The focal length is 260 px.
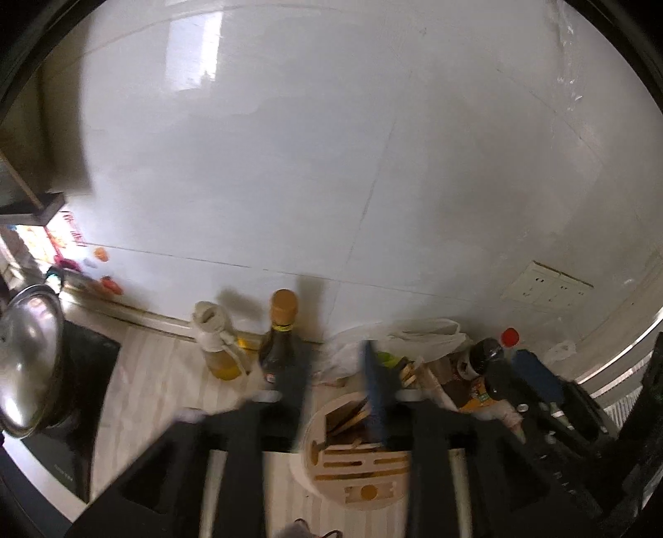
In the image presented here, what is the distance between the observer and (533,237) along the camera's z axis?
25.6 centimetres

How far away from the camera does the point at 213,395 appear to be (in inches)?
15.71

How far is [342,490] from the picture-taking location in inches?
7.70

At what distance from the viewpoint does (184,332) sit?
17.45 inches

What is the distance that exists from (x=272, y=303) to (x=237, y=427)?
0.22 m

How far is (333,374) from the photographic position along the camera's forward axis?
441 mm

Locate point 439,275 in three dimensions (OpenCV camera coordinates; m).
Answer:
(0.138, -0.008, 0.319)

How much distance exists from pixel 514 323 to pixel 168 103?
24.33 inches

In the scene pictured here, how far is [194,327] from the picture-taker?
1.031ft

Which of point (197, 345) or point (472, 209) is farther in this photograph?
point (197, 345)

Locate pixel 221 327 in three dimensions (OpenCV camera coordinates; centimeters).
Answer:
(-15.4, 6.2, 32.1)

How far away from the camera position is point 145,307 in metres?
0.41

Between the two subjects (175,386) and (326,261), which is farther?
(175,386)

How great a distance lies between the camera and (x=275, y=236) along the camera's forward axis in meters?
0.28

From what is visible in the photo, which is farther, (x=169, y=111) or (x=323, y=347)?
(x=323, y=347)

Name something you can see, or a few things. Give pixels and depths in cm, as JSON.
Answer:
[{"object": "white tiled wall", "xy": [331, 165], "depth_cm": 21.3}, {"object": "tan cap", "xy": [284, 308], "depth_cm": 28.7}]

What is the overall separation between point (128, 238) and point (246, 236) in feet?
0.64

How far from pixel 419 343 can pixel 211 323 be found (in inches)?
12.28
